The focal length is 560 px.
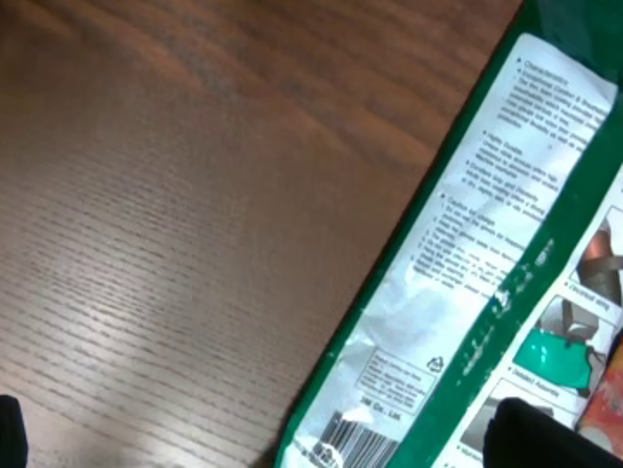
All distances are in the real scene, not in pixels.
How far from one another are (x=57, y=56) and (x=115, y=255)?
0.094 meters

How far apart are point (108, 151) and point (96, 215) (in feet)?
0.101

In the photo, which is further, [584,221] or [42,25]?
[584,221]

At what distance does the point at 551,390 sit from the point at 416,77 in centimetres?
16.5

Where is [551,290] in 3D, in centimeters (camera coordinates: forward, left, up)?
(27.6, -11.1, -2.6)

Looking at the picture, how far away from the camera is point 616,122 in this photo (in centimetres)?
26.8

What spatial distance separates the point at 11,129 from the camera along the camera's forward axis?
24.0 centimetres

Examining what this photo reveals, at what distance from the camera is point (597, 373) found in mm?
288

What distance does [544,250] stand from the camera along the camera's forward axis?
273 mm

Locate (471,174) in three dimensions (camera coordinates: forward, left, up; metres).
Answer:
(0.267, -0.072, 0.027)

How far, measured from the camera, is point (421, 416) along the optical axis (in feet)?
0.929

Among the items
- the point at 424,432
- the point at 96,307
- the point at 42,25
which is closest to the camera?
the point at 42,25

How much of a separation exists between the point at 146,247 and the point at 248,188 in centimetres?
5.6

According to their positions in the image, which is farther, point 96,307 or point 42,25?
point 96,307

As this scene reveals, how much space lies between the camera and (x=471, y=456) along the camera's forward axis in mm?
290

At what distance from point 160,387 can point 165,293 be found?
49 millimetres

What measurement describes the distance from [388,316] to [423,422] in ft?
0.185

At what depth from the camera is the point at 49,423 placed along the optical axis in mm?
273

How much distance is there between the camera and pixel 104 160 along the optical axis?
0.819 feet

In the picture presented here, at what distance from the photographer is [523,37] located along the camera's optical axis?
10.30 inches

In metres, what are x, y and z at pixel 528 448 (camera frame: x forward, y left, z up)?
(0.086, -0.031, -0.031)

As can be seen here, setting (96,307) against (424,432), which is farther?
(424,432)

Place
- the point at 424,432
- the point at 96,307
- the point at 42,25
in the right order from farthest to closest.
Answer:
the point at 424,432
the point at 96,307
the point at 42,25
